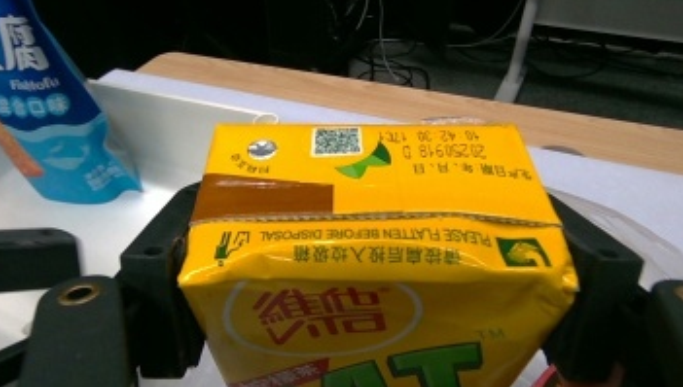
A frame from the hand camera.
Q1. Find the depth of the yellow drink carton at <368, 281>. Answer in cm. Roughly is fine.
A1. 6 centimeters

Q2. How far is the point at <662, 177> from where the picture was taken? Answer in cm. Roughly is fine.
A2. 35 centimeters

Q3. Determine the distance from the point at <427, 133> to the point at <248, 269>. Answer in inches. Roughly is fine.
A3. 2 inches

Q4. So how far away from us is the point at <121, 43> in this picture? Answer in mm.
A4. 1262 millimeters

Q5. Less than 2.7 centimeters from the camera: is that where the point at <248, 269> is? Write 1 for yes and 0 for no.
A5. 0

